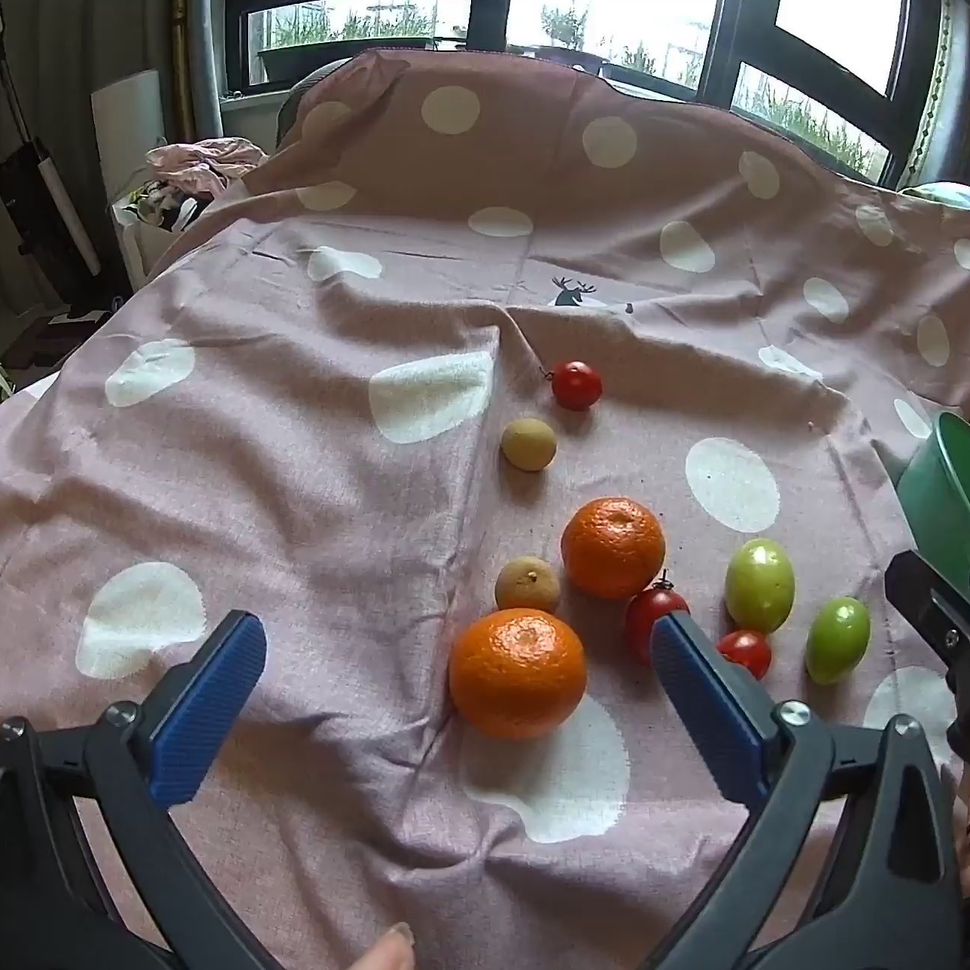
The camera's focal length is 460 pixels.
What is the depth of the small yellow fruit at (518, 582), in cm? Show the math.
Physical span ≈ 2.5 cm
Endpoints: (496, 581), (560, 585)
Span in pixels = sqrt((560 - 496)^2 + (585 - 581)^2) = 64 px
Depth = focal length * physical span / span in pixels = 460 * 2.5 / 64 = 18.0 cm
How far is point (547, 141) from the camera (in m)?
0.416
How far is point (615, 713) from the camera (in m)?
0.159
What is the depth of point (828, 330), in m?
0.375
